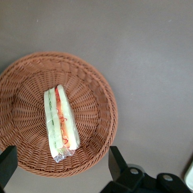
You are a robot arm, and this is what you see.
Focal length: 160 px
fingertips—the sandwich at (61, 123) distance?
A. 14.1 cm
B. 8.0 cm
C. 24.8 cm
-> A. 14.1 cm
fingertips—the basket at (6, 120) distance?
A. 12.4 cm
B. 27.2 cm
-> B. 27.2 cm
